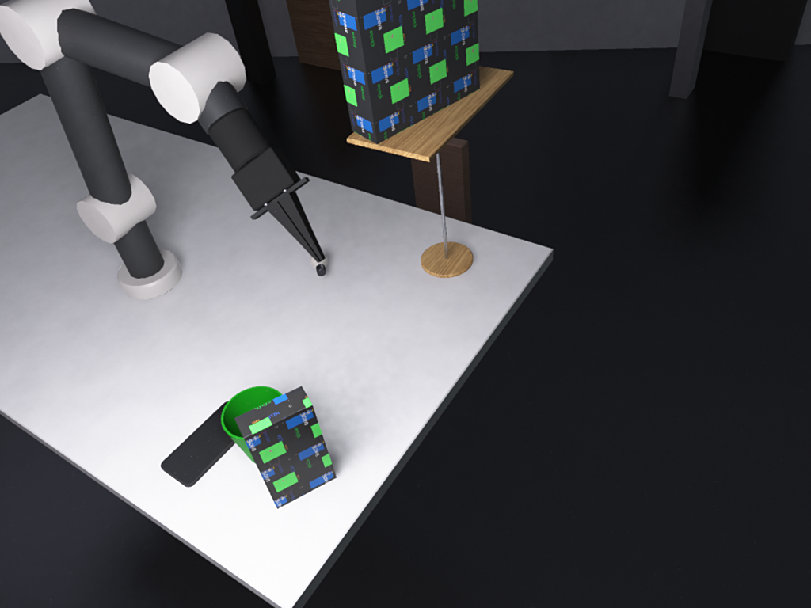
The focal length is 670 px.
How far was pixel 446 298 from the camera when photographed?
1177mm

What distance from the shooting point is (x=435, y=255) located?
1.250 m

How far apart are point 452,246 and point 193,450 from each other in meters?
0.581

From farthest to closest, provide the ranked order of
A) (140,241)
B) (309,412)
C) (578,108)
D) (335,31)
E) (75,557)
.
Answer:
(578,108) → (75,557) → (140,241) → (335,31) → (309,412)

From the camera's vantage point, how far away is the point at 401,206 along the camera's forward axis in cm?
138.5

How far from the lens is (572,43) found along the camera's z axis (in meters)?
3.787

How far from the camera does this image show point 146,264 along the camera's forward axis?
123.3 cm

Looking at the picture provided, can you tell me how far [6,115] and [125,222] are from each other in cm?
105.3

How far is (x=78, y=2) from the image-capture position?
913mm

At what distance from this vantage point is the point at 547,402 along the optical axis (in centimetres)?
209.4

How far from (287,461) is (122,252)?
577 millimetres

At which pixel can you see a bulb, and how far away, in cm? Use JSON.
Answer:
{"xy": [319, 266], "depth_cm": 123.7}

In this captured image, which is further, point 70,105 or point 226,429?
point 70,105

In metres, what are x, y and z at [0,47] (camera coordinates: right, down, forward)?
(-2.702, -1.714, 4.492)

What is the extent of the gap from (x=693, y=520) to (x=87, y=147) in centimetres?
166.2

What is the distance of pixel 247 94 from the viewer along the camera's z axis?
384.3 cm

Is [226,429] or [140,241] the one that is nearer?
[226,429]

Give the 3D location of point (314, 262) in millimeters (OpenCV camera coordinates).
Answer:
(-168, -77, 1245)
